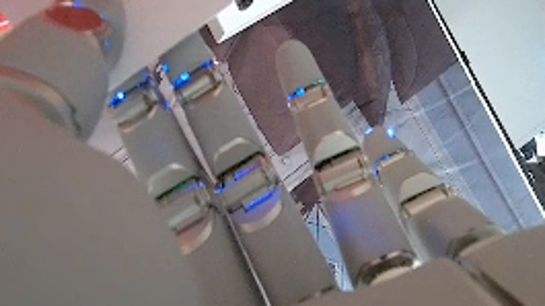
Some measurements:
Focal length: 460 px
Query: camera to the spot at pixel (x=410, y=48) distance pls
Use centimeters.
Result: around 80.4 centimeters
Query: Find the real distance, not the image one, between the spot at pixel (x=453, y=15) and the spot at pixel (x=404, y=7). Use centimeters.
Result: around 96.2 centimeters
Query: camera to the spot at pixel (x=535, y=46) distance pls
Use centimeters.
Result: around 177.5 centimeters
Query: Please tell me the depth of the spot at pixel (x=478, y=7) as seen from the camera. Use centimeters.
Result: around 167.5 centimeters
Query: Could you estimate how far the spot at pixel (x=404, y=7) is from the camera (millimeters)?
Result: around 799 millimeters
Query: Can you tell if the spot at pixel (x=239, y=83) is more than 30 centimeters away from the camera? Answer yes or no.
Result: yes
